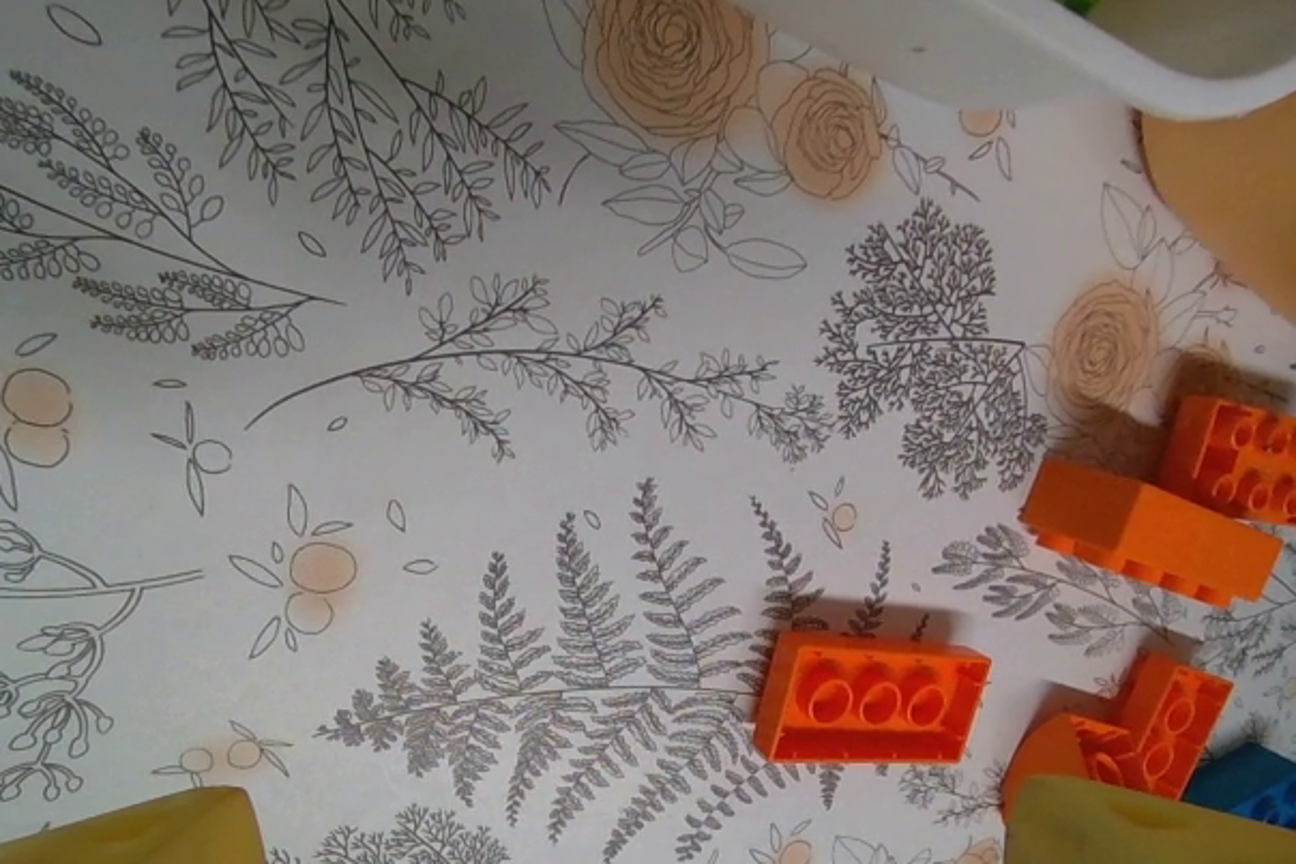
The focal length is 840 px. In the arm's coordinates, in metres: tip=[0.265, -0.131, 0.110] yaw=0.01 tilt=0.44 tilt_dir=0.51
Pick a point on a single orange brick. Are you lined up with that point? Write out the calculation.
Single orange brick: at (872, 695)
Spot straight below the gripper: (456, 575)
Gap right in the image ≈ 0.106 m
Gap up in the image ≈ -0.046 m
Image right, in the arm's axes = (cos(yaw), sin(yaw)) = (cos(0.01), sin(0.01)) = (1.000, 0.010)
Image up, in the arm's axes = (-sin(yaw), cos(yaw)) = (-0.010, 1.000)
Move = gap right * image right + gap up * image up = 0.106 * (1.000, 0.010) + (-0.046) * (-0.010, 1.000) = (0.106, -0.045) m
Target = tip + move = (0.265, -0.131) + (0.106, -0.045) = (0.371, -0.176) m
Distance to move = sqrt(0.106^2 + (-0.045)^2) = 0.115 m
Lined up (within 0.02 m)? 0.115 >= 0.02, so no
